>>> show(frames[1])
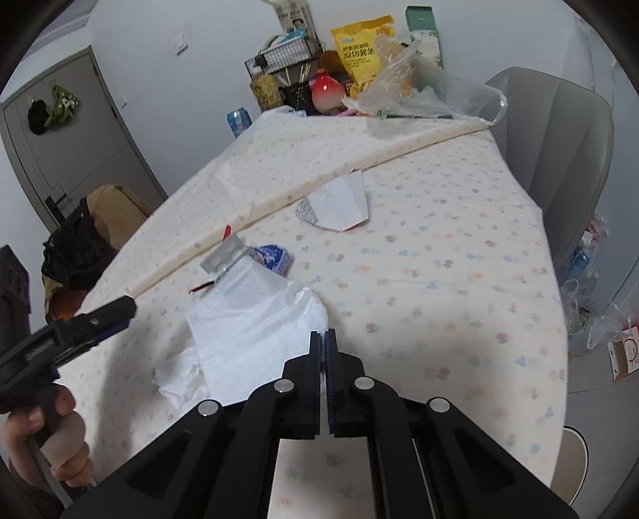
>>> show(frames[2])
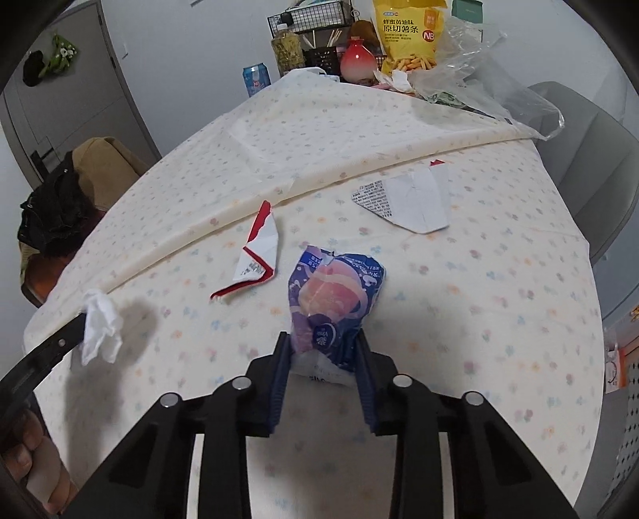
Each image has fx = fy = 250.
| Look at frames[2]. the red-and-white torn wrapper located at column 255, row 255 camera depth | 7.0 inches |
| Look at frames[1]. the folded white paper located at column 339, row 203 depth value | 8.7 inches |
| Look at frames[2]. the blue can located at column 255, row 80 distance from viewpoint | 18.1 inches |
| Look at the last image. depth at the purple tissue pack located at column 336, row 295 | 4.7 inches |
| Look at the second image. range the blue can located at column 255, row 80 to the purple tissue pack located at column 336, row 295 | 24.6 inches |
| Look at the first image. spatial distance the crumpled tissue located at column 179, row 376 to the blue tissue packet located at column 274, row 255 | 5.1 inches |
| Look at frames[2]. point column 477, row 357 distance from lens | 4.6 inches |
